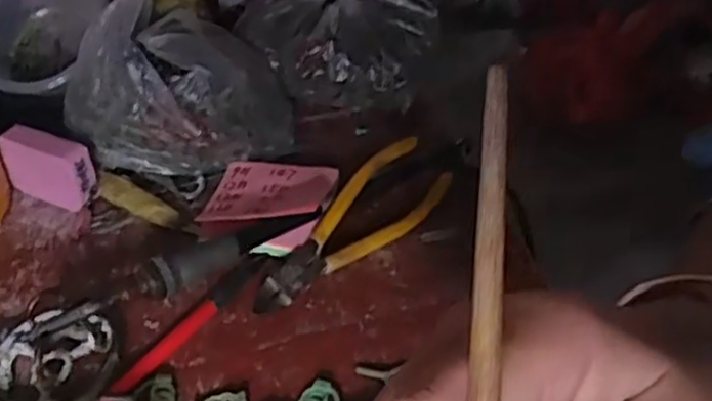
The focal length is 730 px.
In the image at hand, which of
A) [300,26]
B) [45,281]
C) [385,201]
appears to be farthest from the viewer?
[300,26]

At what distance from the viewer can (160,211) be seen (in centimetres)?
45.8

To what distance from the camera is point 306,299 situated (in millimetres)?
418

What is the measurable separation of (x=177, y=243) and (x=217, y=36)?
0.174 m

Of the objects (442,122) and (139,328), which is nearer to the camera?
(139,328)

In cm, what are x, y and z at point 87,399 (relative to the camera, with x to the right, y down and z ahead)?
(-13.3, 9.9, 35.5)

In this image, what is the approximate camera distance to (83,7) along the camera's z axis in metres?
0.550

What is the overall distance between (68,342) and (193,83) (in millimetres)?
181

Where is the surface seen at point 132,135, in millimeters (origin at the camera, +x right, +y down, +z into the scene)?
(-145, -42, 464)

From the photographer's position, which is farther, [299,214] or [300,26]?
[300,26]

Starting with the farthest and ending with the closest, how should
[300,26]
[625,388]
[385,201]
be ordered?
[300,26]
[385,201]
[625,388]

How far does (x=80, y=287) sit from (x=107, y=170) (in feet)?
0.325

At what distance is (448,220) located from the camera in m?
0.466

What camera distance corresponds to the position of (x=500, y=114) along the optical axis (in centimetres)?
17.0

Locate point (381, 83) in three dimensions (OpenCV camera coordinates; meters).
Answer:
(0.018, -0.085, 0.535)

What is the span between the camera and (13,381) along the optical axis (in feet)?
1.217

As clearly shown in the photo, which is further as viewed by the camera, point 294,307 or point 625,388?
point 294,307

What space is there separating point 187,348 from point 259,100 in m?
0.186

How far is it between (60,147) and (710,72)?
74.20 inches

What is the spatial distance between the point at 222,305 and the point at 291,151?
150 mm

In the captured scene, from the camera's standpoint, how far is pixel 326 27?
1.719 ft

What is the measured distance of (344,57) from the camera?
0.526 metres

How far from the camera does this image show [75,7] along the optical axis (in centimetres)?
55.0
